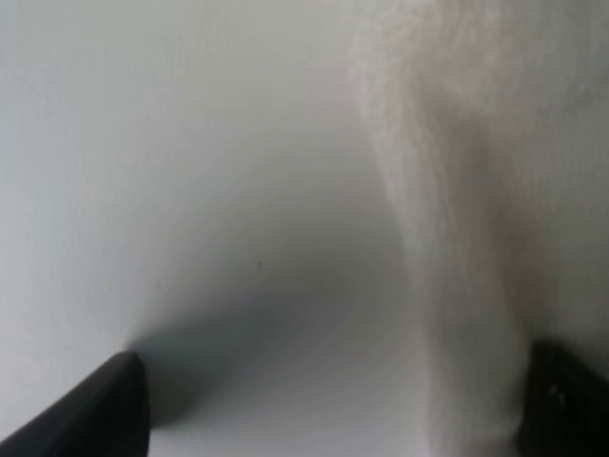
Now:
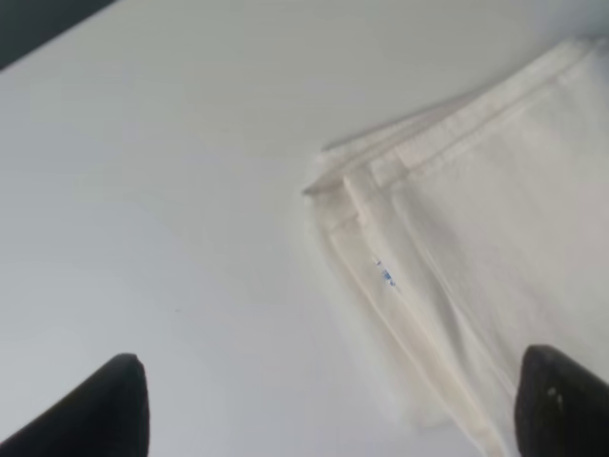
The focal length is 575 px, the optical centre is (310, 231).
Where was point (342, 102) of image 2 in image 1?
out of view
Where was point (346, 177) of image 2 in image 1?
out of view
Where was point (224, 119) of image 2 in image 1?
out of view
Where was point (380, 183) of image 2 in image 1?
out of view
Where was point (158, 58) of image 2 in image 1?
out of view
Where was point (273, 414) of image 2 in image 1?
out of view
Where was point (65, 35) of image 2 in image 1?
out of view
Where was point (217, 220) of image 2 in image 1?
out of view
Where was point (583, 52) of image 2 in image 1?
out of view
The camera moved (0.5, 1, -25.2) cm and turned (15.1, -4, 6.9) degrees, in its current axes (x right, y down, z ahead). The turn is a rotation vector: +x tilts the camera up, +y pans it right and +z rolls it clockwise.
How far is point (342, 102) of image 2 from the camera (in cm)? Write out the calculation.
Same point in image 1: out of view, so can't triangulate
Depth ≈ 33.6 cm
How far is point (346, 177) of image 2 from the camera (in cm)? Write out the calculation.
Same point in image 1: out of view, so can't triangulate
Depth ≈ 33.1 cm
